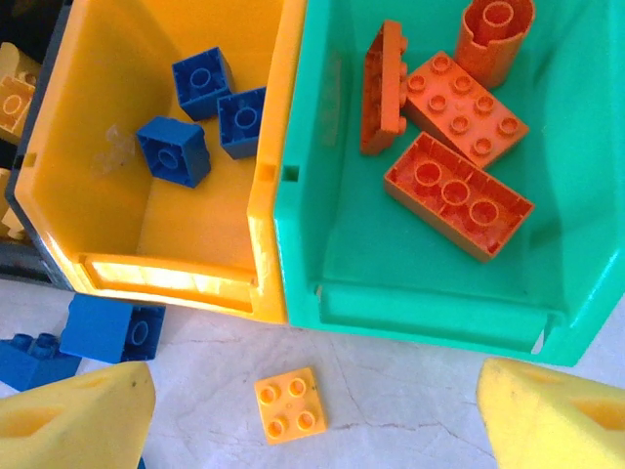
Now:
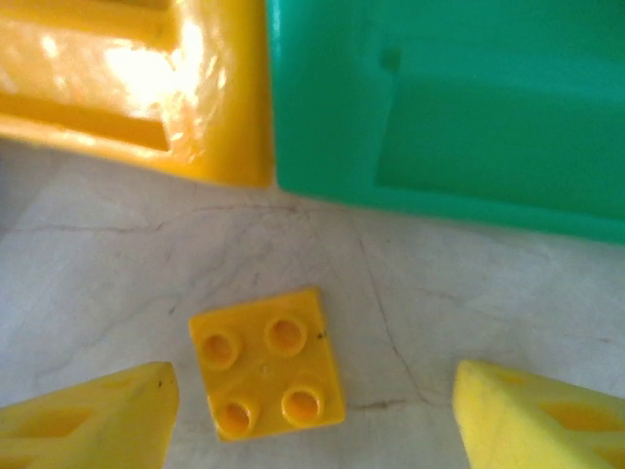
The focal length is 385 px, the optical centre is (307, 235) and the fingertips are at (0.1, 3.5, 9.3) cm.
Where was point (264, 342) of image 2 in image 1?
[288, 391]
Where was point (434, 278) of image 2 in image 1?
[367, 361]
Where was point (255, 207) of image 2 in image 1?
[284, 329]
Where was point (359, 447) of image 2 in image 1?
[337, 449]
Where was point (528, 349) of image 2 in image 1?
[414, 394]
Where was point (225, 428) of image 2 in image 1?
[270, 434]
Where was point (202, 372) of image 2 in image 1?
[260, 408]
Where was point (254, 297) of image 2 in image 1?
[284, 371]
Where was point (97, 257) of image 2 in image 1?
[209, 355]
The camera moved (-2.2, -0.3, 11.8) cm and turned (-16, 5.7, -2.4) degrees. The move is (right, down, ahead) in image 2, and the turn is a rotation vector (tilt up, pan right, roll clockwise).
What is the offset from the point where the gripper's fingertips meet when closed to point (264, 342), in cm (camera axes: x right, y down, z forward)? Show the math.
Same point in image 1: (288, 391)
Lens distortion: small
With the camera's turn undone = (288, 391) rotated by (16, -5.7, 2.4) degrees = (248, 275)
Shift in y = 275 - 342 = -67 px
Pixels from centre = 275 - 235 = 40 px
Depth = (focal length * move down - pixels from centre * move ahead) / shift = (385 * (-0.3) - 40 * 11.8) / (-67) = (-115.5 - 472) / (-67) = -587.5 / (-67) = 8.8 cm
Right of the camera = (x - centre x) * depth / focal length = (264 - 307) * 8.8 / 385 = -1.0 cm
Down from the camera = (y - centre y) * depth / focal length = (342 - 235) * 8.8 / 385 = 2.4 cm
Offset = (right, down, depth) - fingertips = (-1.0, 2.4, 8.8) - (0.1, 3.5, 9.3) = (-1.1, -1.1, -0.5) cm
Between the fingers? maybe
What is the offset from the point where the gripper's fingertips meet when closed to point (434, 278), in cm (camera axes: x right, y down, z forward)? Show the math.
Same point in image 1: (367, 361)
Lens distortion: small
With the camera's turn undone = (367, 361) rotated by (16, -5.7, 2.4) degrees = (323, 250)
Shift in x = 323 - 434 = -111 px
Pixels from centre = 323 - 307 = 16 px
Depth = (focal length * move right - pixels from centre * move ahead) / shift = (385 * (-2.2) - 16 * 11.8) / (-111) = (-847 - 188.8) / (-111) = -1035.8 / (-111) = 9.3 cm
Right of the camera = (x - centre x) * depth / focal length = (434 - 307) * 9.3 / 385 = 3.1 cm
Down from the camera = (y - centre y) * depth / focal length = (278 - 235) * 9.3 / 385 = 1.0 cm
Offset = (right, down, depth) - fingertips = (3.1, 1.0, 9.3) - (0.1, 3.5, 9.3) = (3.0, -2.5, 0.0) cm
Between the fingers? no
